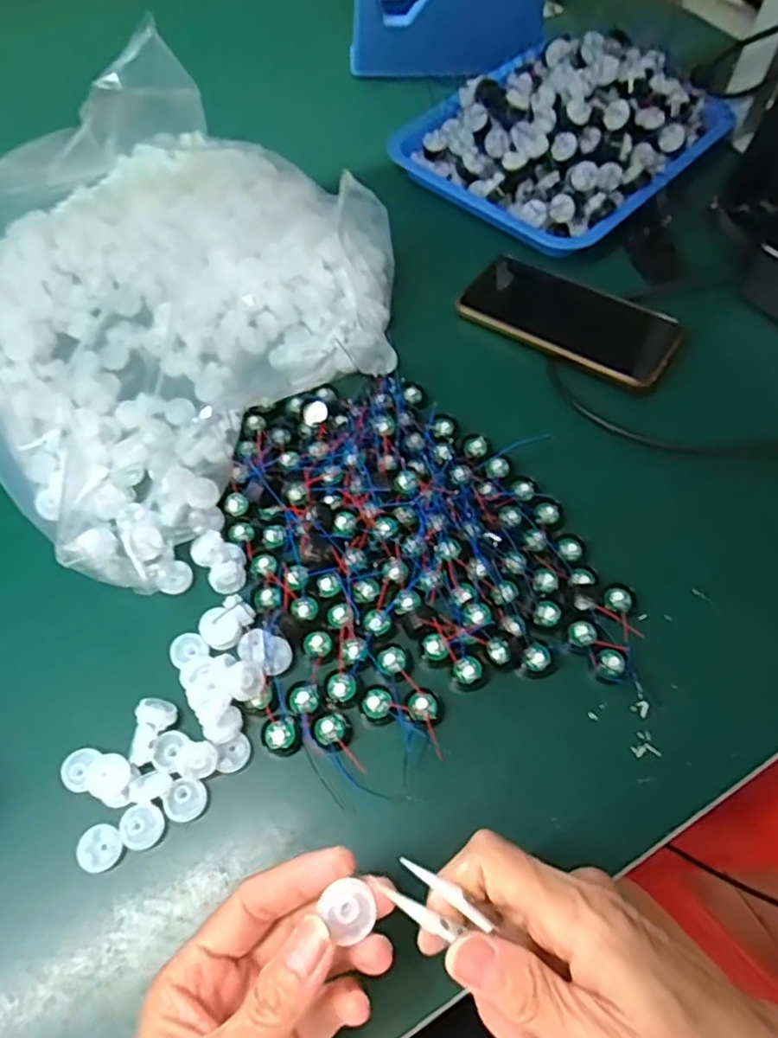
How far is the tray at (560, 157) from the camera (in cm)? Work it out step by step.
Edge pixels: (469, 213), (663, 52)
True size ≈ 22.1 cm
Apparent size = √((663 - 469)² + (213 - 52)²) = 252 px
Focal length ≈ 650 px
Distance = focal length × true size / apparent size = 650 × 22.1 / 252 = 57.0 cm
